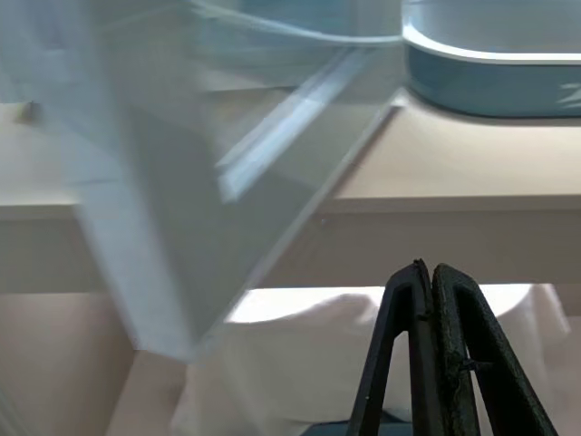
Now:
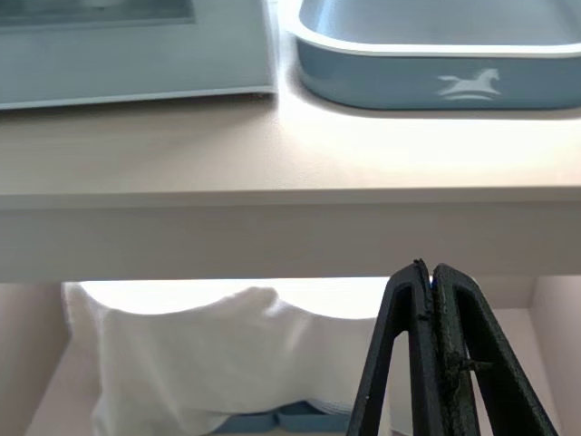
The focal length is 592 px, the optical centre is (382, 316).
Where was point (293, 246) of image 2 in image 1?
[423, 252]
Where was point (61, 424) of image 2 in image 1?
[138, 434]
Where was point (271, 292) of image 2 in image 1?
[364, 299]
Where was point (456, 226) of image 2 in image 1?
out of view
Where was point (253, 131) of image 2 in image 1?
[377, 140]
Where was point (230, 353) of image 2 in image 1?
[319, 362]
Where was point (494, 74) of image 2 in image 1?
out of view
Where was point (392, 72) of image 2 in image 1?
[514, 80]
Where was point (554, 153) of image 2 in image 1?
out of view
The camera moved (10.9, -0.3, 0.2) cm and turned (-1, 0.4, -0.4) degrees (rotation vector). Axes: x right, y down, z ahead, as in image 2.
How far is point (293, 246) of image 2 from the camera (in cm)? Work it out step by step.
Match in image 1: (423, 252)
Lens distortion: small
With the camera's turn undone = (423, 252) rotated by (1, -0.4, 0.4) degrees = (419, 242)
Shift in x = 419 - 293 = 126 px
Pixels from centre = 419 - 382 = 37 px
Depth = (focal length · move right - pixels from centre · move ahead) / shift = (592 · 10.9 - 37 · 0.2) / 126 = (6452.8 - 7.4) / 126 = 6445.4 / 126 = 51.2 cm
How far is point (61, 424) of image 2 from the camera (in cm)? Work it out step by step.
Match in image 1: (138, 434)
Lens distortion: small
With the camera's turn undone = (138, 434) rotated by (1, -0.4, 0.4) degrees = (133, 422)
Shift in x = 133 - 61 = 72 px
Pixels from centre = 133 - 382 = -249 px
Depth = (focal length · move right - pixels from centre · move ahead) / shift = (592 · 10.9 - (-249) · 0.2) / 72 = (6452.8 - (-49.8)) / 72 = 6502.6 / 72 = 90.3 cm
